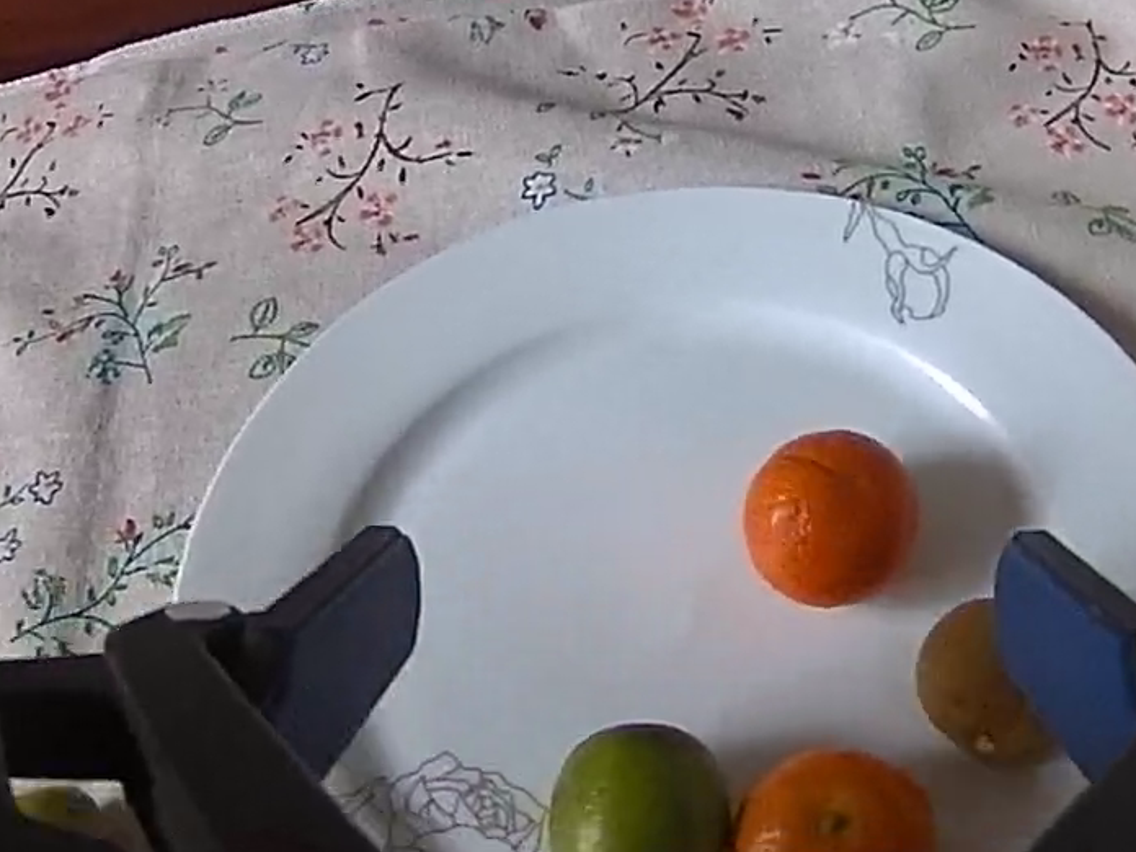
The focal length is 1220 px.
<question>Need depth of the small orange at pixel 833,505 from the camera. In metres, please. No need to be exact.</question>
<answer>0.22</answer>
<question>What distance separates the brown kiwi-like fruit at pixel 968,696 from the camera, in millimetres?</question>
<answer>188</answer>
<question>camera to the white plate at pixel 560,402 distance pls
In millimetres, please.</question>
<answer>261</answer>
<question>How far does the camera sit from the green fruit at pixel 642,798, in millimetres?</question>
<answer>175</answer>
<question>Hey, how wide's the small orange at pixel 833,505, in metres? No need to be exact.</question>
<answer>0.03</answer>
